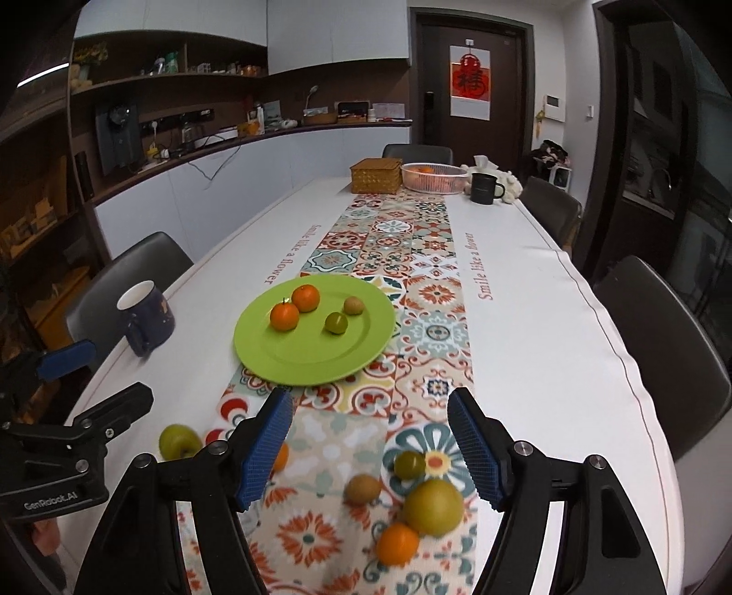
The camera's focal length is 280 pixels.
Ranking the green apple located at 178,442 and the brown kiwi located at 352,305 by distance from the camera, which comes out farther?

brown kiwi

Ranking pixel 470,496 and the small green fruit located at 336,322 by distance from the camera, which comes out farther?

small green fruit located at 336,322

Ranking the dark blue mug located at 147,317 and the big yellow-green pear located at 432,506 by distance from the camera, which comes out farther?

dark blue mug

Ranking pixel 456,221 and the green plate located at 283,361 by distance from the camera, which comes out farther?

pixel 456,221

